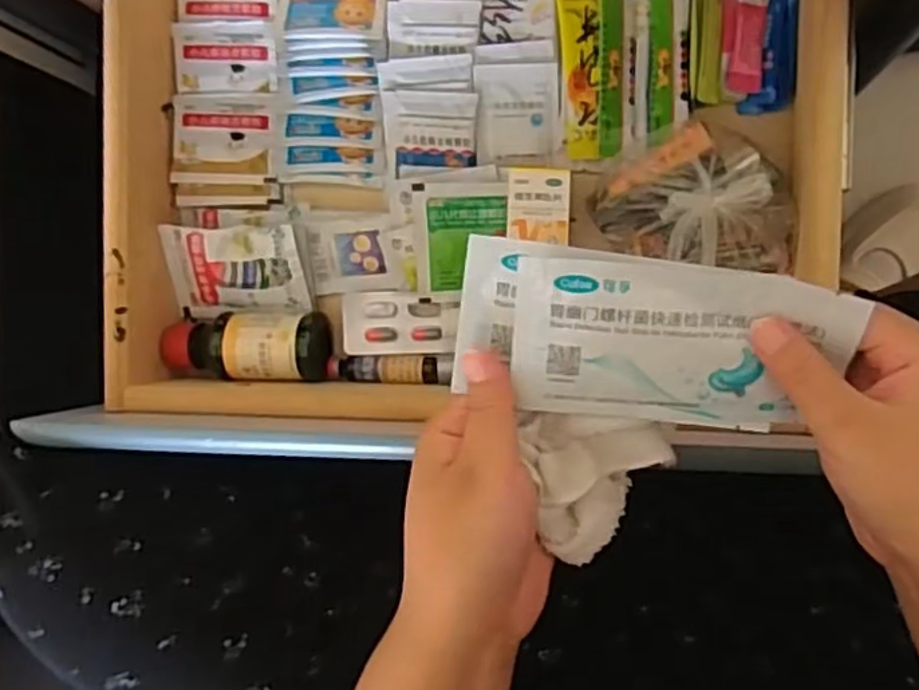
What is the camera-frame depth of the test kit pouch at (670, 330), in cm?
30.7
